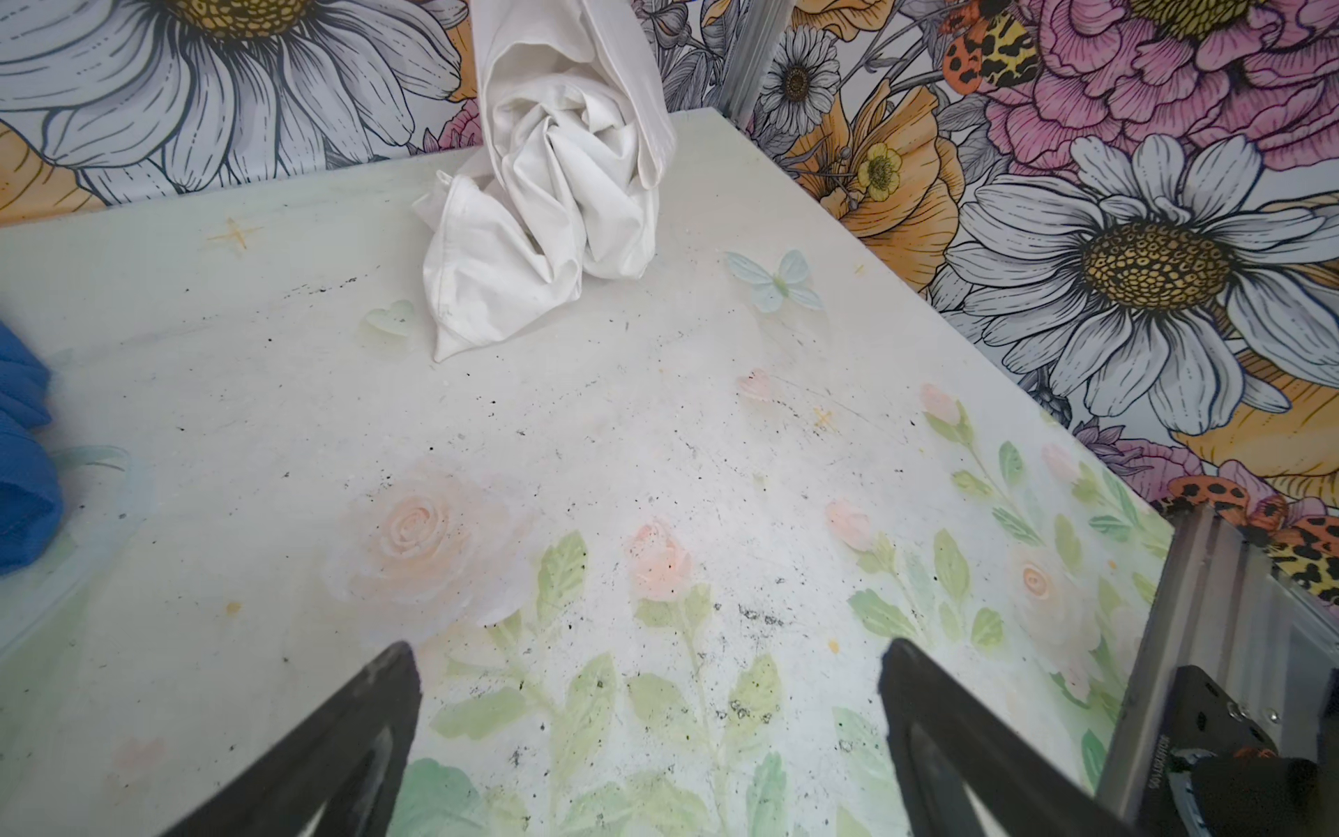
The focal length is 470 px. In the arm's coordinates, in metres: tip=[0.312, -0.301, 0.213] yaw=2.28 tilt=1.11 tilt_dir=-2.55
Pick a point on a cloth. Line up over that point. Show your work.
Cloth: at (546, 210)
Where the gripper would land: (560, 737)
Error right in the picture ~ -0.049 m
Error up in the picture ~ 0.293 m
Picture right, in the arm's axes = (cos(yaw), sin(yaw)) = (cos(2.28), sin(2.28)) = (-0.651, 0.759)
Picture up, in the arm's axes = (-sin(yaw), cos(yaw)) = (-0.759, -0.651)
Move = error right * picture right + error up * picture up = -0.049 * (-0.651, 0.759) + 0.293 * (-0.759, -0.651) = (-0.190, -0.228) m
New position = tip + move = (0.312, -0.301) + (-0.190, -0.228) = (0.122, -0.529) m
Distance to move = sqrt((-0.190)**2 + (-0.228)**2) = 0.297 m
Lined up before moving (within 0.02 m)? 0.297 >= 0.02, so no
